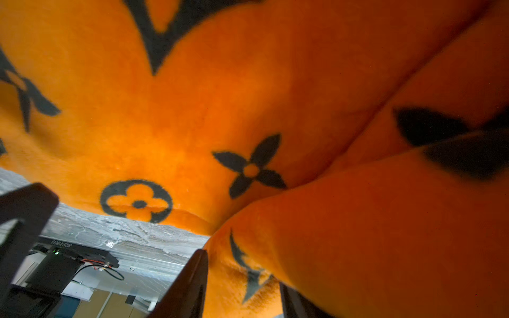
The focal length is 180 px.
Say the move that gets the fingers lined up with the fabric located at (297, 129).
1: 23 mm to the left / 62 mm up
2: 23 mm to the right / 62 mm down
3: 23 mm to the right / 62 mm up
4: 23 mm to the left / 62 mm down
3
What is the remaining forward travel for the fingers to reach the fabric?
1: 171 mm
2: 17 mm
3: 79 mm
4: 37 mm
2
